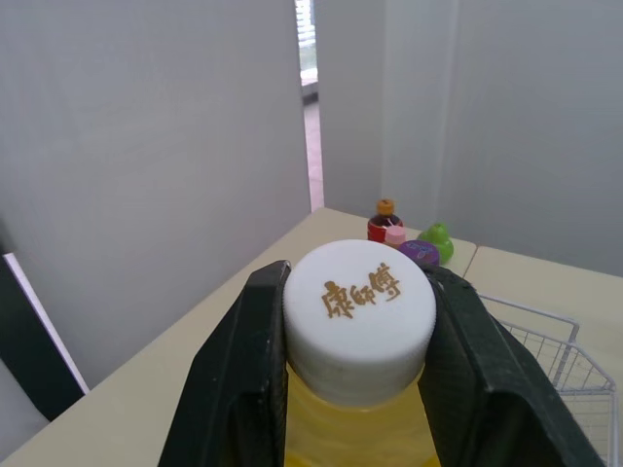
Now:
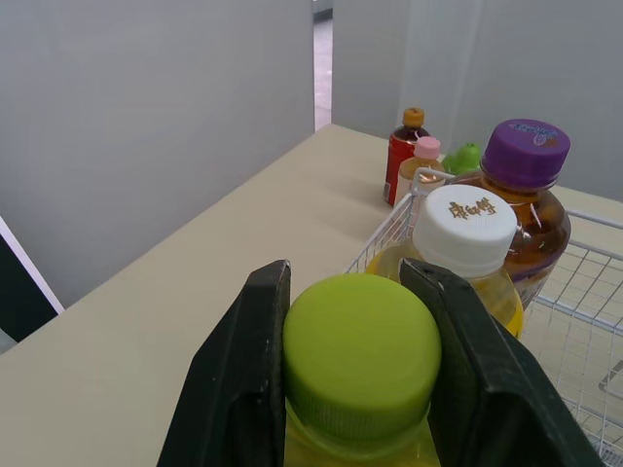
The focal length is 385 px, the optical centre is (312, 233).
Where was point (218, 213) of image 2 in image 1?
[225, 294]
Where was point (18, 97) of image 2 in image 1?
[64, 212]
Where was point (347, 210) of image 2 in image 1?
hidden
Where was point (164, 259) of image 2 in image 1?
[179, 338]
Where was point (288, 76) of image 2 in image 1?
[283, 168]
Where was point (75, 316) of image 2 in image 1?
[103, 394]
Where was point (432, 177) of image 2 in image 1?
hidden
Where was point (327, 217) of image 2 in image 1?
hidden
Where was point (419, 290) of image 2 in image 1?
on the gripper
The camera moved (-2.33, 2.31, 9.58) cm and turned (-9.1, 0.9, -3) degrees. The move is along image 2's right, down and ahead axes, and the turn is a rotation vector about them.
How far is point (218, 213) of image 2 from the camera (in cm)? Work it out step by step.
In image 1: (225, 294)
Lens distortion: small
With the camera's turn undone = (225, 294) rotated by (9.1, -0.9, 3) degrees = (218, 228)
Disparity in y = 228 − 213 = 15 px
Pixels from centre = 228 − 233 = -5 px
Depth = (focal length × move down − pixels from centre × move ahead) / disparity = (385 × 2.31 − (-5) × 9.58) / 15 = (889.35 − (-47.9)) / 15 = 937.25 / 15 = 62.5 cm
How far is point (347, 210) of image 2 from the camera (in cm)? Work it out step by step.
In image 1: hidden, so can't triangulate
Depth by eye ≈ 60.0 cm
